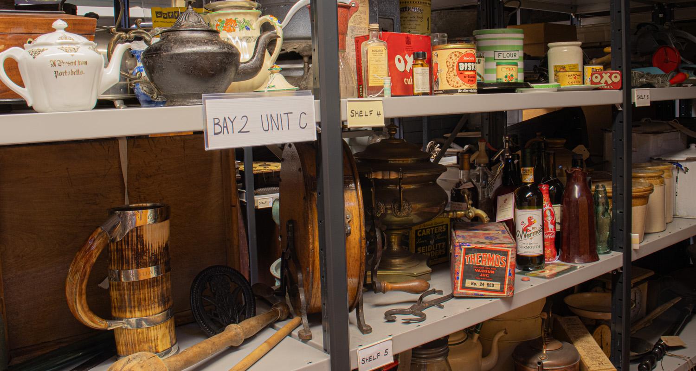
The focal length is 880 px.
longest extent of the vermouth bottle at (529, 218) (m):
0.3
